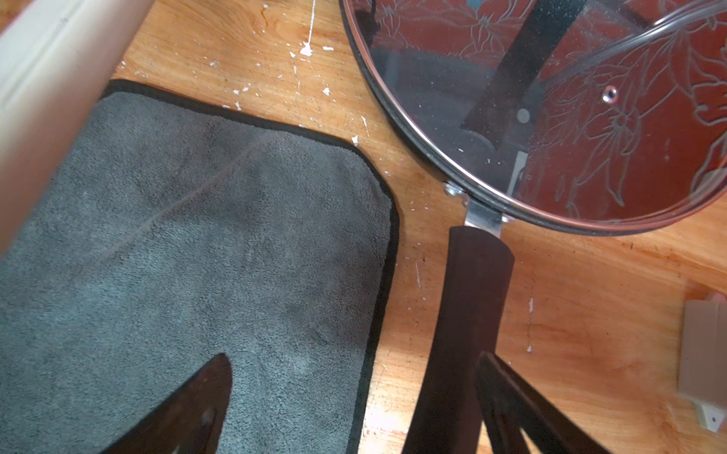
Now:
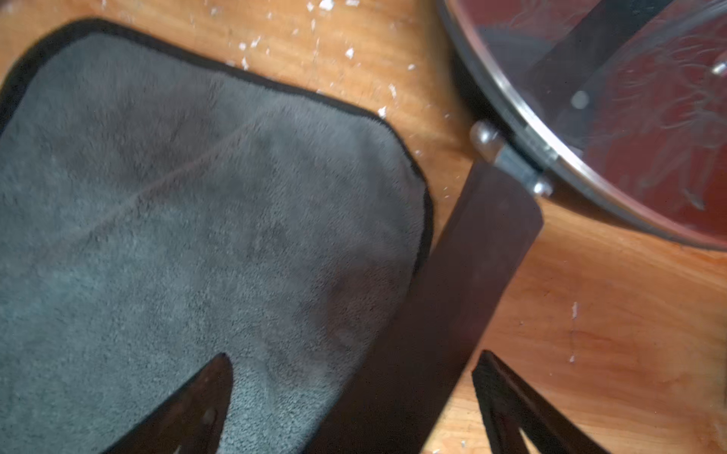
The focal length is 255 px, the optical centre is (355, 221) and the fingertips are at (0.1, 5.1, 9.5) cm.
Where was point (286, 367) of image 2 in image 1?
[275, 359]
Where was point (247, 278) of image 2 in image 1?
[242, 285]
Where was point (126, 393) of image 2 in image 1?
[144, 382]
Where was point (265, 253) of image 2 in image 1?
[257, 264]
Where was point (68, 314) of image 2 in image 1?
[97, 318]
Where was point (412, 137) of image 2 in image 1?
[381, 160]
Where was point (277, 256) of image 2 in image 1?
[266, 266]
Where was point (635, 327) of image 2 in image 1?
[589, 319]
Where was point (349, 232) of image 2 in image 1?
[327, 244]
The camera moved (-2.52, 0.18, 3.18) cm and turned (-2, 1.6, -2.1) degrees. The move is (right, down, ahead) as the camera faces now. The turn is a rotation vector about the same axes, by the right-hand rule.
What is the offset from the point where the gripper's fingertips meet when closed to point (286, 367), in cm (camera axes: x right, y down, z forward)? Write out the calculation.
Match in image 1: (275, 359)
Lens distortion: small
With the camera's turn undone = (275, 359) rotated by (2, -1.6, 2.1) degrees = (264, 346)
Shift in x = 264 - 286 = -22 px
Pixels from centre = 264 - 355 = -91 px
Depth = (focal length · move right - pixels from centre · move ahead) / shift = (255 · (-2.52) - (-91) · 3.18) / (-22) = (-642.6 - (-289.38)) / (-22) = -353.22 / (-22) = 16.1 cm
Right of the camera ≈ -4.4 cm
Down from the camera ≈ 8.6 cm
Offset = (right, down, depth) - fingertips = (-4.4, 8.6, 16.1) - (0.1, 5.1, 9.5) = (-4.5, 3.5, 6.6) cm
Between the fingers? no
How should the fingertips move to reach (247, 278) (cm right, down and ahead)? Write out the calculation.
Match in image 1: (242, 285)
Lens distortion: small
With the camera's turn undone = (242, 285) rotated by (2, -1.6, 2.1) degrees = (232, 272)
Shift in x = 232 - 247 = -15 px
Pixels from centre = 232 - 355 = -123 px
Depth = (focal length · move right - pixels from centre · move ahead) / shift = (255 · (-2.52) - (-123) · 3.18) / (-15) = (-642.6 - (-391.14)) / (-15) = -251.46 / (-15) = 16.8 cm
Right of the camera ≈ -7.1 cm
Down from the camera ≈ 3.5 cm
Offset = (right, down, depth) - fingertips = (-7.1, 3.5, 16.8) - (0.1, 5.1, 9.5) = (-7.2, -1.6, 7.3) cm
Between the fingers? no
